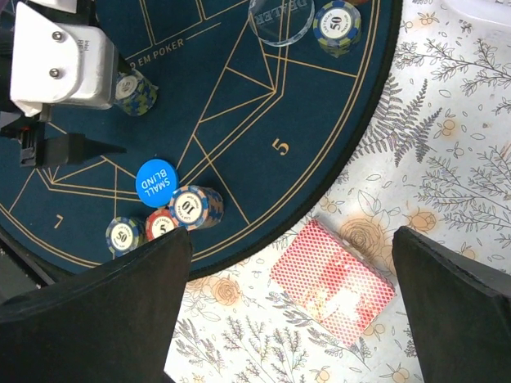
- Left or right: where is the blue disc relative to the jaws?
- left
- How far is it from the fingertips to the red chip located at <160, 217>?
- approximately 23.8 cm
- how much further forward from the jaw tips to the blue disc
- approximately 16.1 cm
